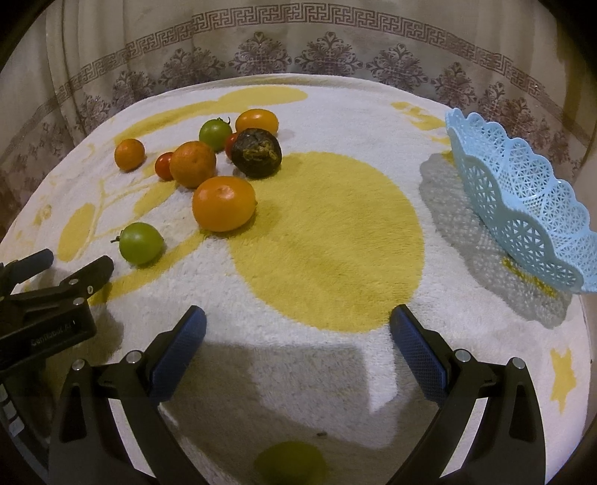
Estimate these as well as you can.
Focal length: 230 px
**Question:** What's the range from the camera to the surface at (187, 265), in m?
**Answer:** 0.131 m

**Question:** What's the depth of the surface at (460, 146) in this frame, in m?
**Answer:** 0.107 m

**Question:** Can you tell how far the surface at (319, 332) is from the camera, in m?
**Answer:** 0.107 m

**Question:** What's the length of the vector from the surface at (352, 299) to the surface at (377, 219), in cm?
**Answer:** 6.1 cm

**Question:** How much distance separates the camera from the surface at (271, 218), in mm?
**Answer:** 152 mm

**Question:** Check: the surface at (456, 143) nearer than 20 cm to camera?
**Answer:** Yes

